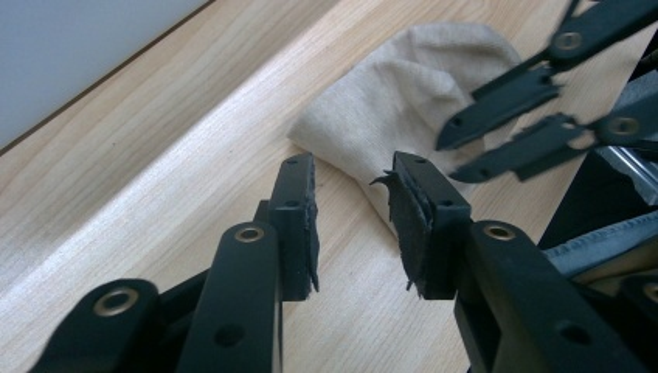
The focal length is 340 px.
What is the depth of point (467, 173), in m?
0.110
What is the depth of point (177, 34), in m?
0.170
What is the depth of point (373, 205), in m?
0.170
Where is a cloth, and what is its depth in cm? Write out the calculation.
Pixel: (380, 112)
Endpoints: (345, 170), (505, 42)
Size in pixels = √((505 − 345)² + (170 − 42)²) = 205 px
Real size ≈ 10.2 cm
Distance from the camera = focal length × real size ÷ size in pixels = 340 × 10.2 ÷ 205 = 16.9 cm
